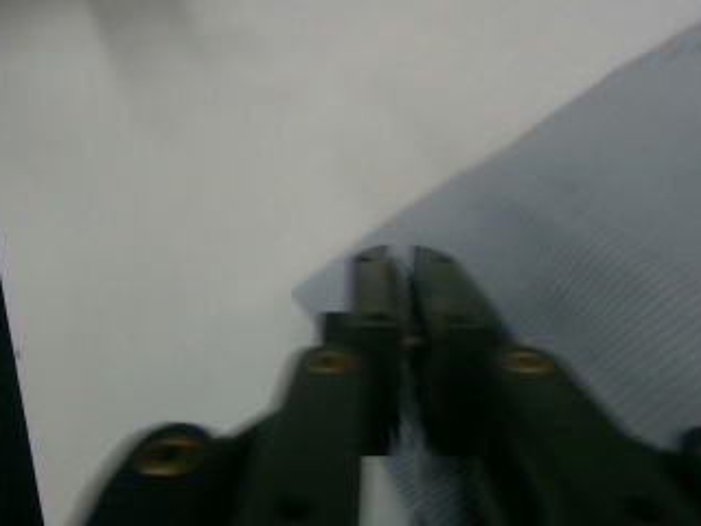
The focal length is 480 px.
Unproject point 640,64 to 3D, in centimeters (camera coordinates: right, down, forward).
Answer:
(9.8, -6.7, 16.0)

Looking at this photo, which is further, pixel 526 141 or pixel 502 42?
pixel 502 42

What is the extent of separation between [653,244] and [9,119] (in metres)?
0.242

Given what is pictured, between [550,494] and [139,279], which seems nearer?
[550,494]

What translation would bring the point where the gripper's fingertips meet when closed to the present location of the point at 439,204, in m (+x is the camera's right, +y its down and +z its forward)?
(0.017, -0.024, 0.028)

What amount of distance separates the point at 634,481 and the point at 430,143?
0.128m

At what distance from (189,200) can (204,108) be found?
43mm

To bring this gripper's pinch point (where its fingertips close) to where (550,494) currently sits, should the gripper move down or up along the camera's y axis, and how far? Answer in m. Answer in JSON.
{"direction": "down", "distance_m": 0.018}

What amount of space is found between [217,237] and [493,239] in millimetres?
88

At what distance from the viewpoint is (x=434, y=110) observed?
0.167 metres

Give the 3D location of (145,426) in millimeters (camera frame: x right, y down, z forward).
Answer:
(-58, 46, 134)

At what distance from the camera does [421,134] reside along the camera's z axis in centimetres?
16.3

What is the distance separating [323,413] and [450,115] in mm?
130

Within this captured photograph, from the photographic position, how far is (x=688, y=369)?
0.090m

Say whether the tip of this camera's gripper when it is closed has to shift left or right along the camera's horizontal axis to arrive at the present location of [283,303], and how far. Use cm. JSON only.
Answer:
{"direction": "left", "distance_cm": 2.9}

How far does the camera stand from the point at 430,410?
8.0 centimetres

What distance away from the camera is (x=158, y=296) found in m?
0.152

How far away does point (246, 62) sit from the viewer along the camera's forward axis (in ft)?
0.638

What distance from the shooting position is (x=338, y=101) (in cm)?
17.6

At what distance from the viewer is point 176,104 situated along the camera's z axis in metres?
0.190

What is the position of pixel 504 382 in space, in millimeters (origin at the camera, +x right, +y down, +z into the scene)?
(21, 16, 65)

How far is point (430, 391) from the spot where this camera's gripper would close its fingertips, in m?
0.036

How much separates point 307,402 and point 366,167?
110 millimetres

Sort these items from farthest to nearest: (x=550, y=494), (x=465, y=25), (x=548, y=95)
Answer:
(x=465, y=25) > (x=548, y=95) > (x=550, y=494)

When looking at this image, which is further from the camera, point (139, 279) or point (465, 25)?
point (465, 25)

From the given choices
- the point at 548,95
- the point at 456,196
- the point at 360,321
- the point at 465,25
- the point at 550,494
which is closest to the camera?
the point at 550,494

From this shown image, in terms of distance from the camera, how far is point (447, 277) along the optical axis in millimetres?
93
